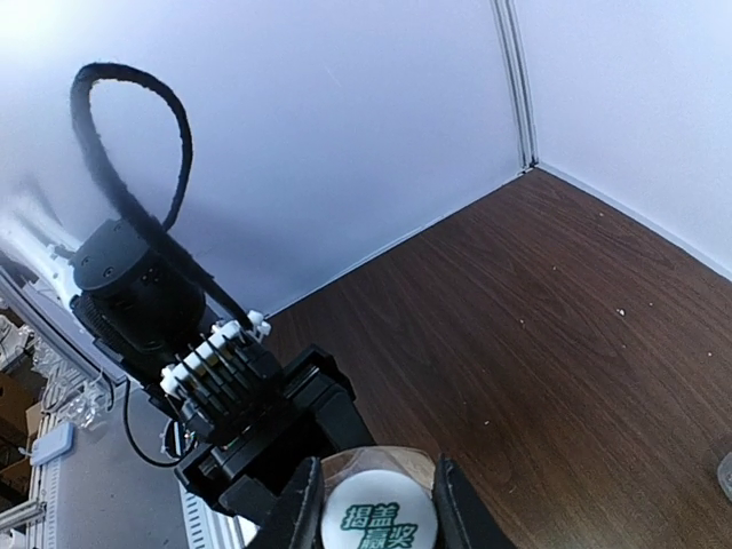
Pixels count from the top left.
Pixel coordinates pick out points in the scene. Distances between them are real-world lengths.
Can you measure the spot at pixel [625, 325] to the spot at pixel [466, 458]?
About 26.6 centimetres.
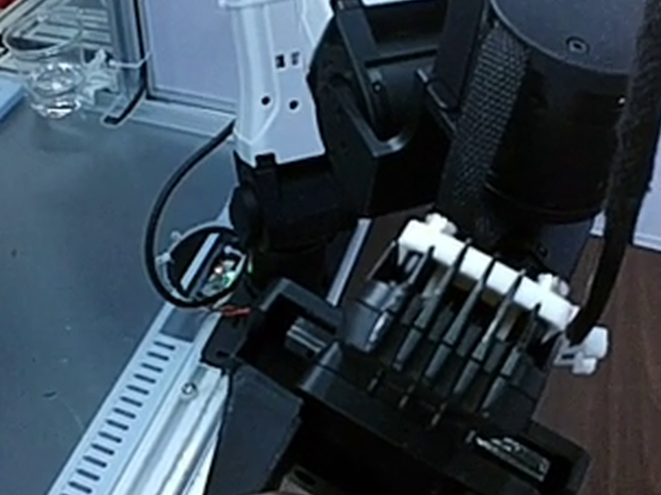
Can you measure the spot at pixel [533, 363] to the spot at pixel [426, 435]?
About 4.6 centimetres.
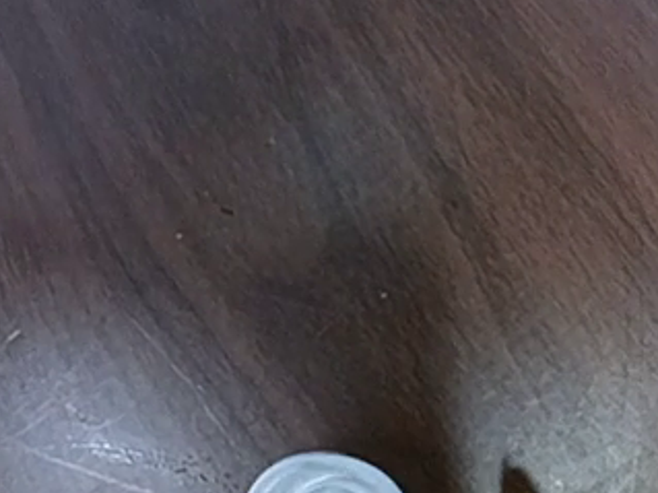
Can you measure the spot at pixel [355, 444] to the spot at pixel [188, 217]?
About 6.0 centimetres.
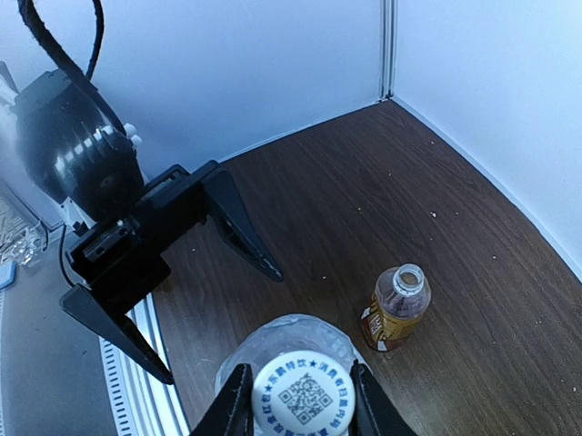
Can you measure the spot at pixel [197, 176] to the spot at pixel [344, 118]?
About 62.1 centimetres.
